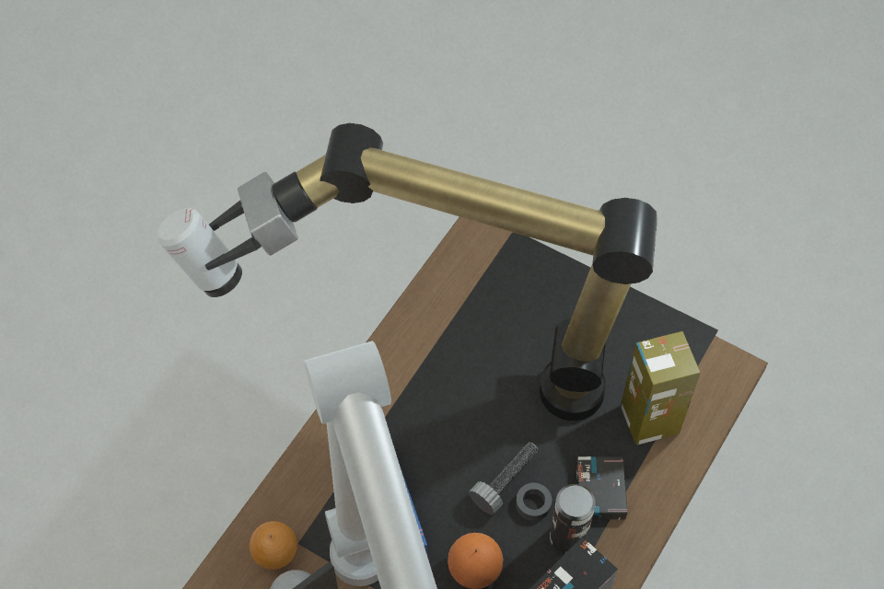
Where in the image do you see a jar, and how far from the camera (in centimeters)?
(198, 251), 187.4 centimeters

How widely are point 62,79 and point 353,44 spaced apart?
0.754 m

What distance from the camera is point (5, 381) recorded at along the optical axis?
10.280ft

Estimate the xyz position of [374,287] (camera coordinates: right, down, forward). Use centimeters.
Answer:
(-15.9, -1.6, 326.2)

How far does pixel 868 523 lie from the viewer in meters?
2.961

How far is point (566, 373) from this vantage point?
1970mm

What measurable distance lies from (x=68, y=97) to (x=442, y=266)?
5.583ft

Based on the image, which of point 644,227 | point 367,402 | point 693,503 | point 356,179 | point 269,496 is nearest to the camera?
point 367,402

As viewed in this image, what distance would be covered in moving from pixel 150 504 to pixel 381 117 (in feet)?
3.773

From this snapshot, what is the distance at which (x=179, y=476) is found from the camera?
301.5cm

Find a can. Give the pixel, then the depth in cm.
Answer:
(571, 516), 186.0 cm

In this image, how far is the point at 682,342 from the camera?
192.6 cm

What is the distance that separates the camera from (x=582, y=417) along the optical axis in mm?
2071

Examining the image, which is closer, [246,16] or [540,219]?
[540,219]

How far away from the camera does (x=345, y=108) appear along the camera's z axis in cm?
353.7

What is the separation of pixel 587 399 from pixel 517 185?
4.654 feet

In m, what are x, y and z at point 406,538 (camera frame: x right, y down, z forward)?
(-0.033, 0.226, 1.289)

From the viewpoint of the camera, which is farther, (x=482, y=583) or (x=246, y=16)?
(x=246, y=16)

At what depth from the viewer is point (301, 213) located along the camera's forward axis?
6.192 feet
